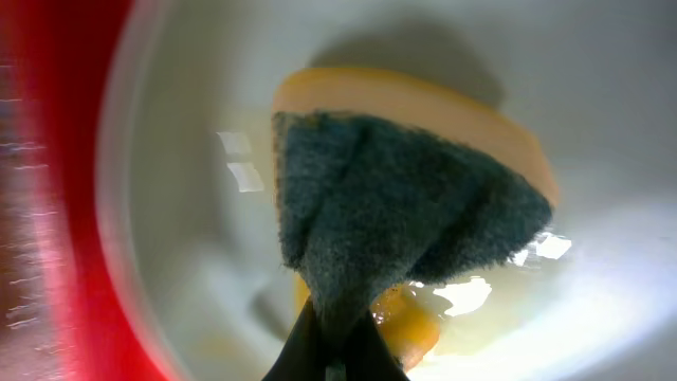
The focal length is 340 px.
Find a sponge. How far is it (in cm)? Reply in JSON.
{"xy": [367, 116], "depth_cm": 8.0}
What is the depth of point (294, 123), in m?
0.083
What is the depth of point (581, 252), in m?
0.100
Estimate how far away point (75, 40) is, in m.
0.075
